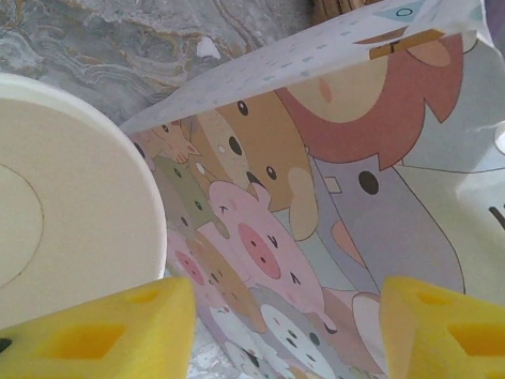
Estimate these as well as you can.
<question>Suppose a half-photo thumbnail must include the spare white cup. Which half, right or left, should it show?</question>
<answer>left</answer>
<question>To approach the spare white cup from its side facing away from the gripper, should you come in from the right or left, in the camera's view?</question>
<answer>left</answer>
